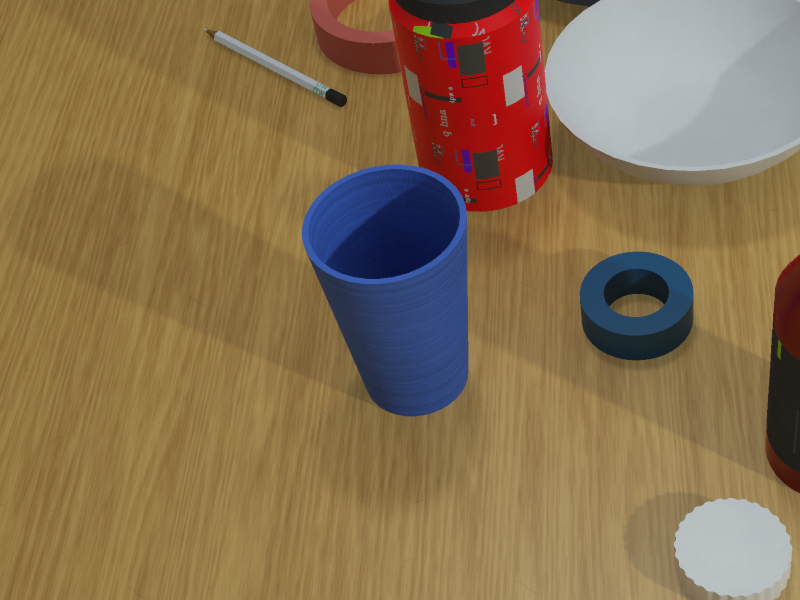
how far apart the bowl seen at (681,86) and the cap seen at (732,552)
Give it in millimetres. 317 millimetres
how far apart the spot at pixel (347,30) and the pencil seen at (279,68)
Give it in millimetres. 49 millimetres
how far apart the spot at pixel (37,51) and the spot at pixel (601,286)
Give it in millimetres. 437 millimetres
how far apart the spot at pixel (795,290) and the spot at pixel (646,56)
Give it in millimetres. 300 millimetres
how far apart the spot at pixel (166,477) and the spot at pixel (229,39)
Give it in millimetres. 330 millimetres
